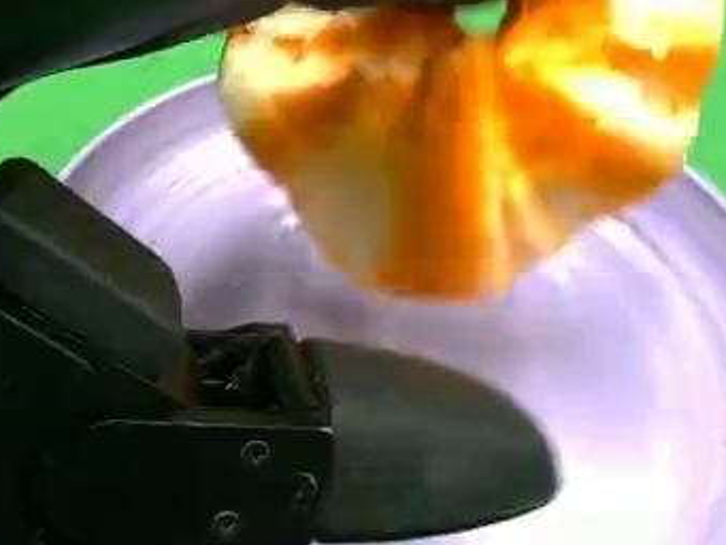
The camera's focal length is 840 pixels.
Prompt: depth of point (627, 320)
Response: 0.235 meters.

Prompt: Which lies at a shorter distance from the camera: the plate at pixel (684, 484) or the bread at pixel (514, 101)?
Response: The bread.

Prompt: Tell me the distance from the camera to point (173, 128).
Response: 0.248 meters.

Prompt: If you stretched a string from the plate at pixel (684, 484) straight to the bread at pixel (514, 101), how long would it be?
Response: 0.107 meters.

Prompt: I'm trying to figure out if point (196, 224) or point (403, 84) is closer to the camera. Which?
Response: Point (403, 84).

Prompt: Tell me: point (582, 333) or point (154, 482), which is nearer the camera?
Response: Point (154, 482).

